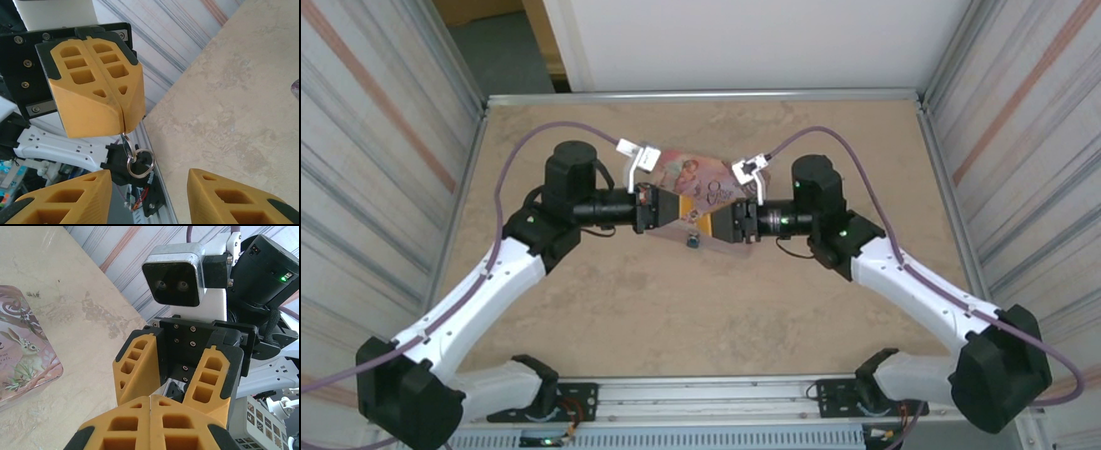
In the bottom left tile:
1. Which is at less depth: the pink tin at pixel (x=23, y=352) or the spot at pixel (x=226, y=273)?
The spot at pixel (x=226, y=273) is in front.
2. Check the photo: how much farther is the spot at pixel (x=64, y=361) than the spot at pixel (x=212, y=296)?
Around 245 millimetres, I think.
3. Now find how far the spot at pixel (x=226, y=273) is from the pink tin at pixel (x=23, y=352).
That's roughly 282 millimetres.
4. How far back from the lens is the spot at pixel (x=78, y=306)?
Somewhere near 510 millimetres.
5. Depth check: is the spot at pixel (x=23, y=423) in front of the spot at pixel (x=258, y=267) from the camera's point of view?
No
